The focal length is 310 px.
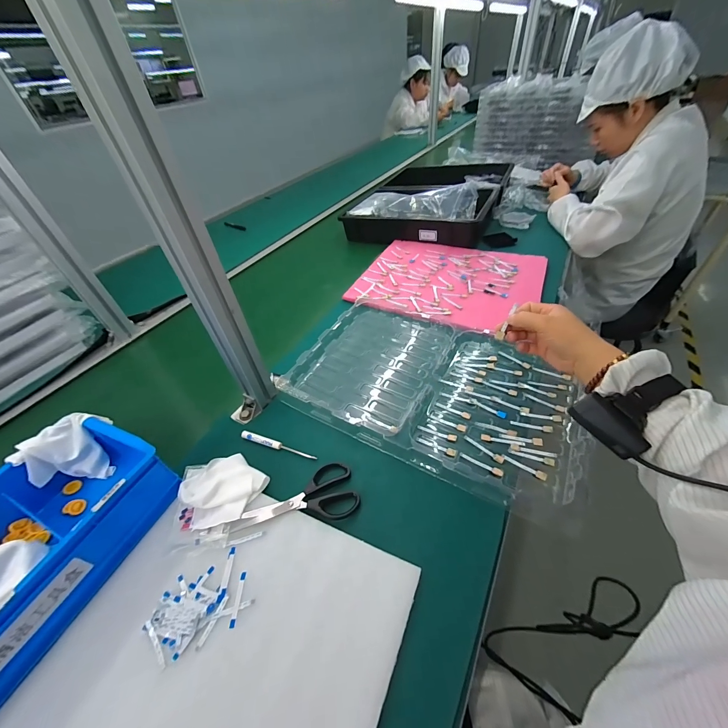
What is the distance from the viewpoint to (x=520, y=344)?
0.47 metres

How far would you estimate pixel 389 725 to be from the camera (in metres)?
0.28

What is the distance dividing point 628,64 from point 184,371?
1.39m

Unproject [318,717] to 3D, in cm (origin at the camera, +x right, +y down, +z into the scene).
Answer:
(-4.2, 32.3, 28.7)

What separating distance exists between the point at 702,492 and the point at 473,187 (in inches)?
38.50

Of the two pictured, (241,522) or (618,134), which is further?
(618,134)

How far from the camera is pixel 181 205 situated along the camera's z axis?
1.080 ft

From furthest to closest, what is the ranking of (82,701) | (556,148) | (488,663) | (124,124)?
(556,148), (488,663), (82,701), (124,124)

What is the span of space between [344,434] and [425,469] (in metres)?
0.14

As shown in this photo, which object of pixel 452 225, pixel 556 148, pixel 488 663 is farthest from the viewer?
pixel 556 148

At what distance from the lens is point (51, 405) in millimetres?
677

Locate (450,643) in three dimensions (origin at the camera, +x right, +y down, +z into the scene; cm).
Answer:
(8.8, 28.3, 31.6)

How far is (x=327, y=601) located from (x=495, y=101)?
5.695 ft

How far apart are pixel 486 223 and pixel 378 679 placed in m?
1.10

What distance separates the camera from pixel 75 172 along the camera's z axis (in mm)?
575

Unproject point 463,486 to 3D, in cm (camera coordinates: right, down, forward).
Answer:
(13.1, 16.2, 41.2)

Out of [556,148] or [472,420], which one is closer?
[472,420]

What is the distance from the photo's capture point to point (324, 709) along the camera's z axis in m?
0.29

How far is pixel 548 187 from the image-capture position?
1079 millimetres

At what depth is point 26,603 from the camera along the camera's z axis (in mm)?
315

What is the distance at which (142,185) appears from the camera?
302 mm

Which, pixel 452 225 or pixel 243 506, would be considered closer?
pixel 243 506

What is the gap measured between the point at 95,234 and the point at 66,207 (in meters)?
0.06
